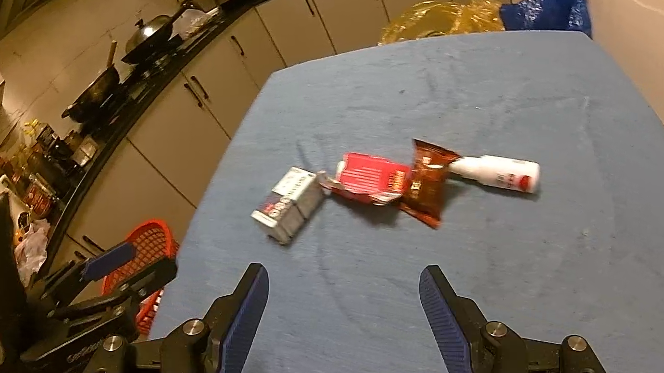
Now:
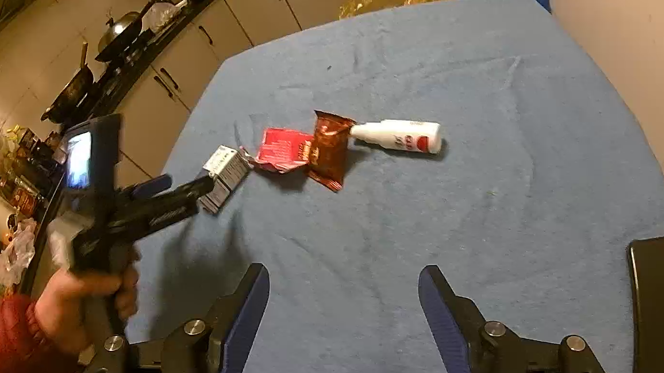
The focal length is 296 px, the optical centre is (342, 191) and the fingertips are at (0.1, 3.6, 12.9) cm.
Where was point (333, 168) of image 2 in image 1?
[435, 203]
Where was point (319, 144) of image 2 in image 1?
[423, 177]
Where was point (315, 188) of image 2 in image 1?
[410, 223]
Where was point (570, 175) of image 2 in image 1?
[643, 216]
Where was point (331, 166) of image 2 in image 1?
[434, 201]
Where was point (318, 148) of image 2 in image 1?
[420, 181]
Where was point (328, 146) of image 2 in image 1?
[432, 179]
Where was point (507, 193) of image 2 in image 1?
[596, 233]
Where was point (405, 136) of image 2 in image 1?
[507, 174]
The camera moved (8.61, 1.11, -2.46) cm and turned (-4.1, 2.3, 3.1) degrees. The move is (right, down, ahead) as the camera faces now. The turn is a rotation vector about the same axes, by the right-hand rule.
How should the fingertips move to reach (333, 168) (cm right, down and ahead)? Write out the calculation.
Same point in image 1: (435, 203)
Lens distortion: small
With the camera's turn undone = (435, 203) rotated by (4.1, -2.3, -3.1) degrees = (422, 177)
Shift in x = 422 - 333 = 89 px
Pixels from centre = 422 - 342 = 80 px
Depth = (focal length × move right - pixels from centre × move ahead) / shift = (296 × 8.61 - 80 × (-2.46)) / 89 = (2548.56 - (-196.8)) / 89 = 2745.36 / 89 = 30.8 cm
Right of the camera = (x - centre x) × depth / focal length = (333 - 342) × 30.8 / 296 = -0.9 cm
Down from the camera = (y - centre y) × depth / focal length = (168 - 191) × 30.8 / 296 = -2.4 cm
From the fingertips = (right, down, depth) - fingertips = (-0.9, -2.4, 30.8) - (0.1, 3.6, 12.9) = (-1.0, -6.0, 17.9) cm
Would closing now pinch that exact spot? no
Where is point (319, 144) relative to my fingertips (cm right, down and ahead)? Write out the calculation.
Same point in image 1: (423, 177)
Lens distortion: small
With the camera's turn undone = (423, 177) rotated by (4.1, -2.3, -3.1) degrees = (409, 152)
Shift in x = 409 - 319 = 90 px
Pixels from centre = 409 - 342 = 67 px
Depth = (focal length × move right - pixels from centre × move ahead) / shift = (296 × 8.61 - 67 × (-2.46)) / 90 = (2548.56 - (-164.82)) / 90 = 2713.38 / 90 = 30.1 cm
Right of the camera = (x - centre x) × depth / focal length = (319 - 342) × 30.1 / 296 = -2.3 cm
Down from the camera = (y - centre y) × depth / focal length = (144 - 191) × 30.1 / 296 = -4.8 cm
From the fingertips = (right, down, depth) - fingertips = (-2.3, -4.8, 30.1) - (0.1, 3.6, 12.9) = (-2.4, -8.4, 17.2) cm
Would closing now pinch that exact spot? no
